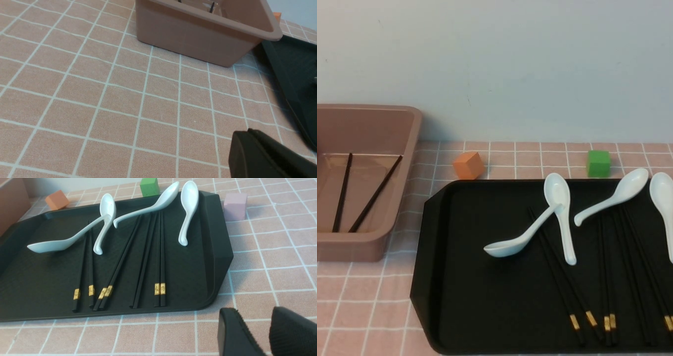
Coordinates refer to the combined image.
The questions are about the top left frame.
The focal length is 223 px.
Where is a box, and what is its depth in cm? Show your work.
Pixel: (193, 37)
Endpoints: (136, 33), (283, 33)
Apparent size = 283 − 136 = 147 px
True size ≈ 20.8 cm
Distance from the camera = focal length × true size ÷ apparent size = 223 × 20.8 ÷ 147 = 31.6 cm
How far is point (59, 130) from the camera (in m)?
0.221
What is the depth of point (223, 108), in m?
0.309
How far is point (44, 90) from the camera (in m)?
0.246
